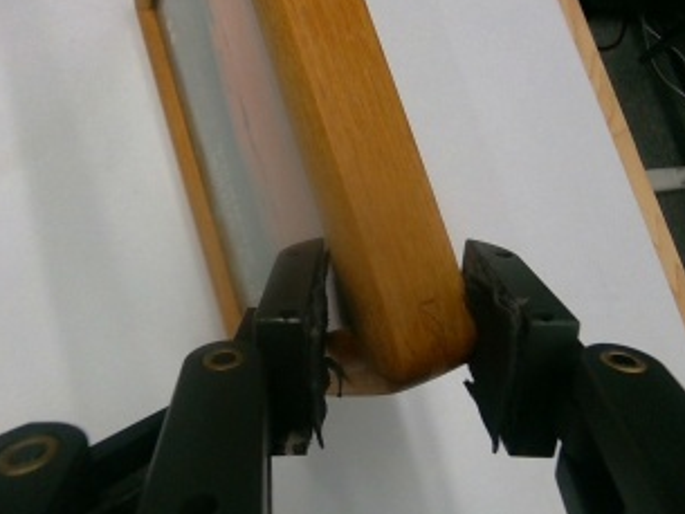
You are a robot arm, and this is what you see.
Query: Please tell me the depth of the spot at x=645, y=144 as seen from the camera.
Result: The spot at x=645, y=144 sits about 148.5 centimetres away.
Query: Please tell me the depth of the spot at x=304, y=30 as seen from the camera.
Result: The spot at x=304, y=30 sits about 9.3 centimetres away.
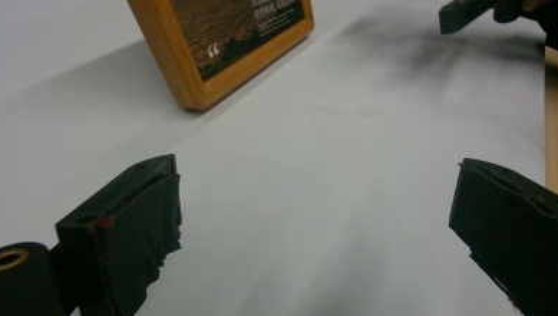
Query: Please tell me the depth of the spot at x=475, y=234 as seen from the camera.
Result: The spot at x=475, y=234 sits about 8.0 centimetres away.
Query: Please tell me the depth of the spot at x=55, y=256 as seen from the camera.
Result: The spot at x=55, y=256 sits about 6.5 centimetres away.
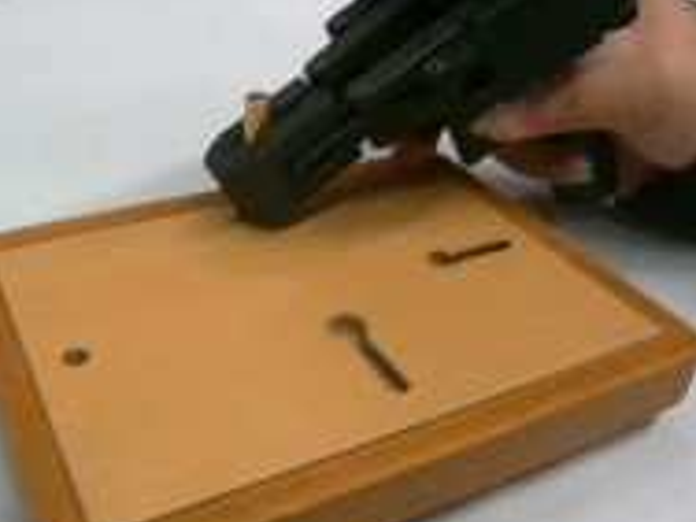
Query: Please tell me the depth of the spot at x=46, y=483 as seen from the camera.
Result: The spot at x=46, y=483 sits about 16.4 centimetres away.
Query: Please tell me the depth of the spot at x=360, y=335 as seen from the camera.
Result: The spot at x=360, y=335 sits about 21.3 centimetres away.
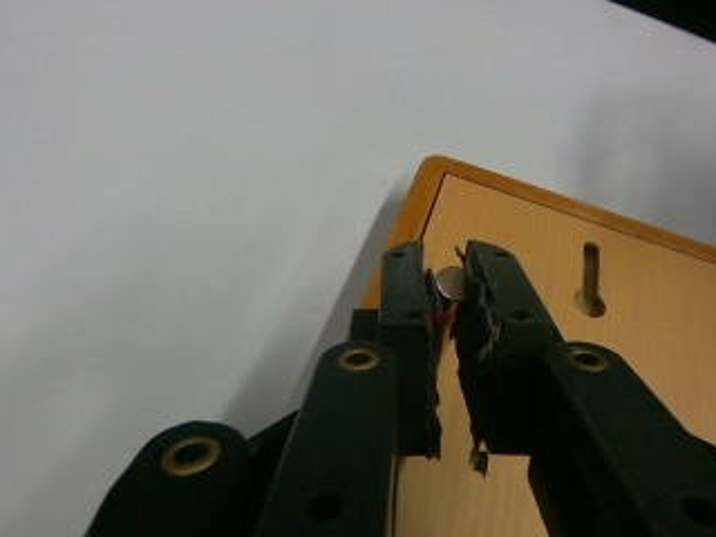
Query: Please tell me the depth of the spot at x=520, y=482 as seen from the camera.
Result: The spot at x=520, y=482 sits about 9.6 centimetres away.
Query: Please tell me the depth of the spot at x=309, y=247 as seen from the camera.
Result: The spot at x=309, y=247 sits about 16.4 centimetres away.
